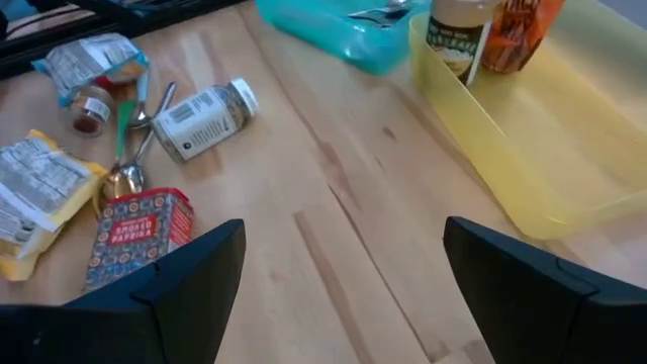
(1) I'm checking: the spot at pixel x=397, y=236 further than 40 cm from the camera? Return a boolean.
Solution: False
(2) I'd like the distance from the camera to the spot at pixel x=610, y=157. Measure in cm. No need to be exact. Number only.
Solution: 30
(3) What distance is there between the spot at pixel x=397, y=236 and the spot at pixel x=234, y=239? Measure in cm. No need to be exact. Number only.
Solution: 21
